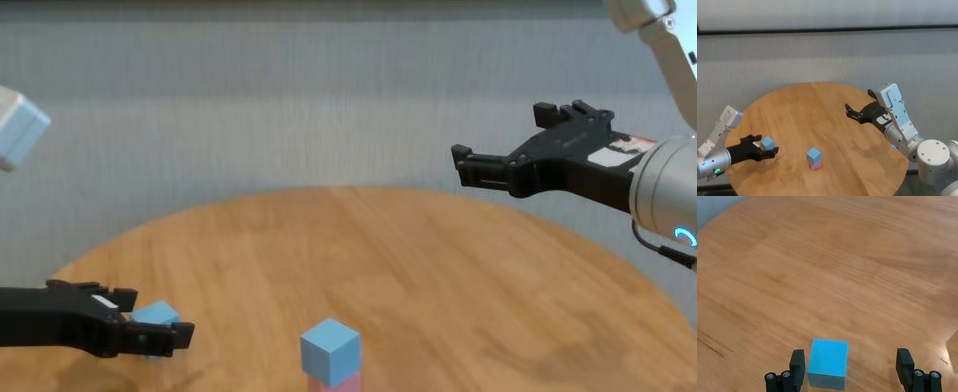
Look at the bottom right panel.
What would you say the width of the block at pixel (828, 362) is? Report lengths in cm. Approximately 3.1 centimetres.
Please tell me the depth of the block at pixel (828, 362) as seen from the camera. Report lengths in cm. Approximately 18.3 centimetres.
